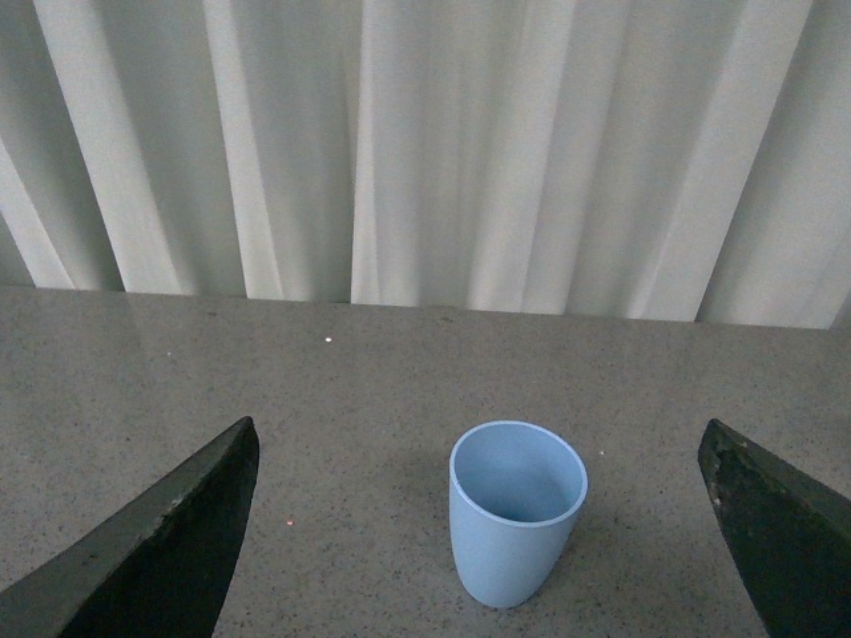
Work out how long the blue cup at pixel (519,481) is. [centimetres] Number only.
11.5
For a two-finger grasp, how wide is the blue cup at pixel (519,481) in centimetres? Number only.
7.4
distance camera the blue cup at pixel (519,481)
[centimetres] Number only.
36.2
